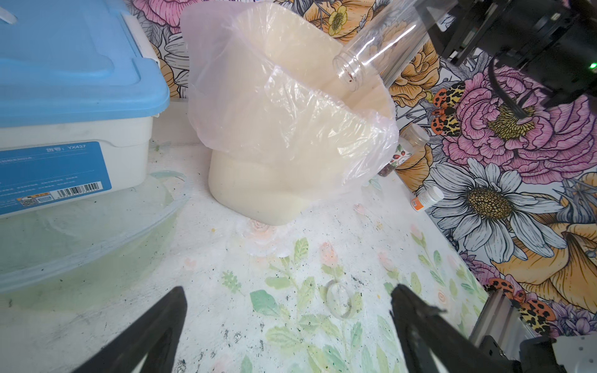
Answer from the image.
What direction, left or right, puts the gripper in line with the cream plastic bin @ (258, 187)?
left
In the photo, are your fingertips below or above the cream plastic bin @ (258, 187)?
below
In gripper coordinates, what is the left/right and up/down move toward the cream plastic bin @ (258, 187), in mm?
51 millimeters left, then 63 millimeters down
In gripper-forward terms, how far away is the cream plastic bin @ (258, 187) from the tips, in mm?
214 millimeters
